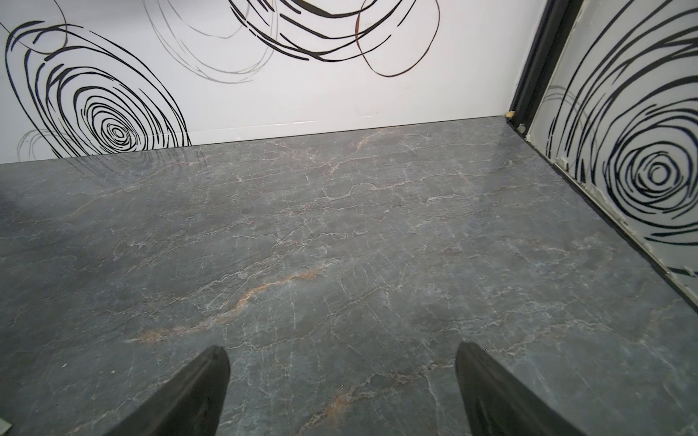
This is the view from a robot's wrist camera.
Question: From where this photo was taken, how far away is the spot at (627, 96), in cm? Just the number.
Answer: 27.0

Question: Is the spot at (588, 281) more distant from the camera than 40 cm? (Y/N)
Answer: N.

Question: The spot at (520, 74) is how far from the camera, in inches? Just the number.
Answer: 15.5

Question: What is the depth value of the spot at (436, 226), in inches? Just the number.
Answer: 10.0

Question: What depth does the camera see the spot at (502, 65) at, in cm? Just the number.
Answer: 38.7

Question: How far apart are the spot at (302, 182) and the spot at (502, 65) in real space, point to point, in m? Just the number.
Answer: 0.363

